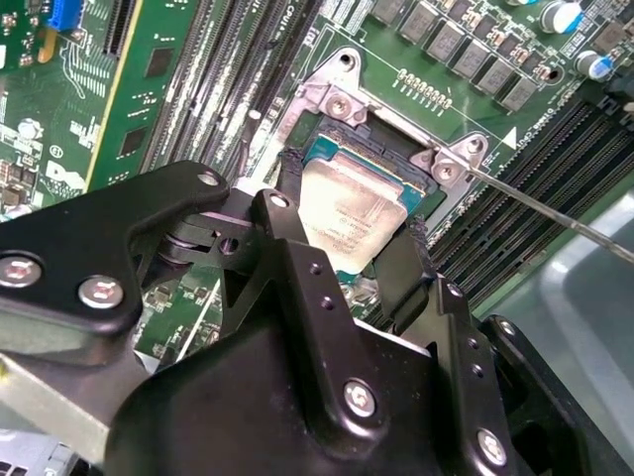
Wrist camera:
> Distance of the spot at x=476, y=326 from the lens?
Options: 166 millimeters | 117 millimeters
117 millimeters
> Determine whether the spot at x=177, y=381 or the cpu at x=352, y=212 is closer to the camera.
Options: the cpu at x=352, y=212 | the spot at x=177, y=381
the spot at x=177, y=381
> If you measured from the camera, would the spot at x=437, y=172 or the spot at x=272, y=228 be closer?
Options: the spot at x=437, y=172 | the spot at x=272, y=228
the spot at x=272, y=228
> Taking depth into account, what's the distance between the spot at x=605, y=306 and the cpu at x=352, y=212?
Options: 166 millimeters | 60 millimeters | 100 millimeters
100 millimeters
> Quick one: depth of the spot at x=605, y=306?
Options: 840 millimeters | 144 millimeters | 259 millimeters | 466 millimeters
144 millimeters
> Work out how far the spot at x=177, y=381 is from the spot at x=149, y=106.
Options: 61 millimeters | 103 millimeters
103 millimeters
